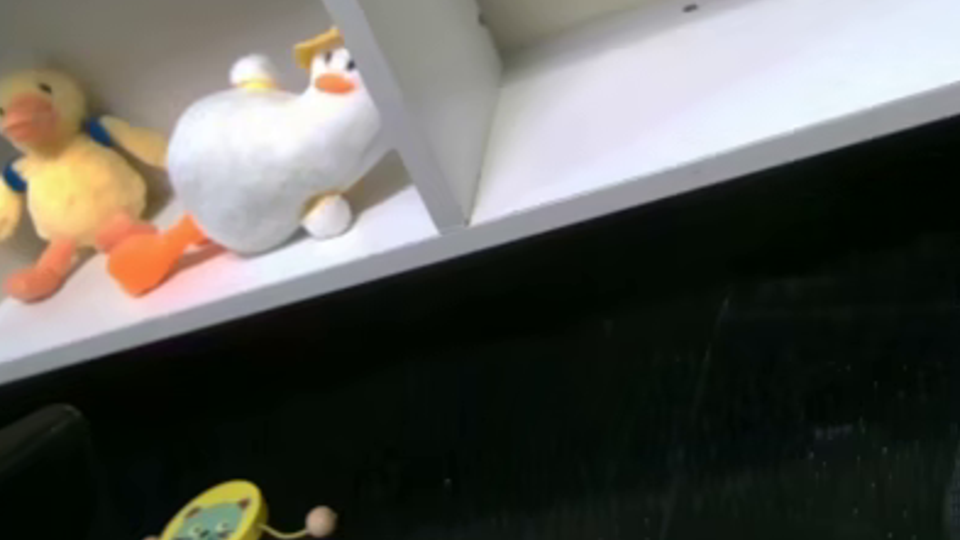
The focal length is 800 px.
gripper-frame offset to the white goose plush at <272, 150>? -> In the end effector's own frame, reaching the white goose plush at <272, 150> takes a move of 9.3 centimetres left, 7.4 centimetres down and 23.9 centimetres forward.
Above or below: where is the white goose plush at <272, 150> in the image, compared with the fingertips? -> In the image, the white goose plush at <272, 150> is above the fingertips.
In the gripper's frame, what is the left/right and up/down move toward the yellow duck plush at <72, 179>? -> The gripper should go 23.4 centimetres left and 13.4 centimetres down.
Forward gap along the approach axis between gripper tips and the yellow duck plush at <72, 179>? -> About 32.2 centimetres, forward only.
